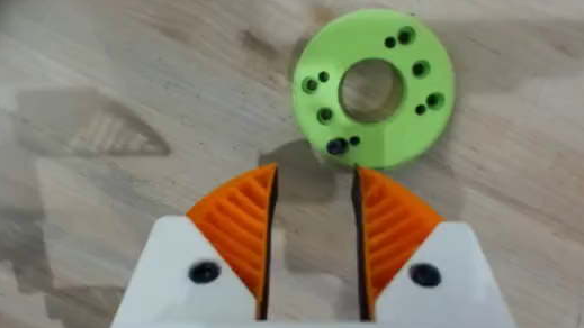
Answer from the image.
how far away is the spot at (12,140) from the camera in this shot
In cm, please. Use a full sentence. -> The depth of the spot at (12,140) is 28.2cm.
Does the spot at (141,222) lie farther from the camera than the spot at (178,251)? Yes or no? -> Yes.
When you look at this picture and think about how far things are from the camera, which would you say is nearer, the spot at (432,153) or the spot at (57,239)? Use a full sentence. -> Of the two, the spot at (432,153) and the spot at (57,239), the one nearest the camera is the spot at (432,153).
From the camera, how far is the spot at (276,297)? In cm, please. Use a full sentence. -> The scene depth at the spot at (276,297) is 28.6cm.
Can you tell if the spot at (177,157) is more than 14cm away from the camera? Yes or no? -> Yes.
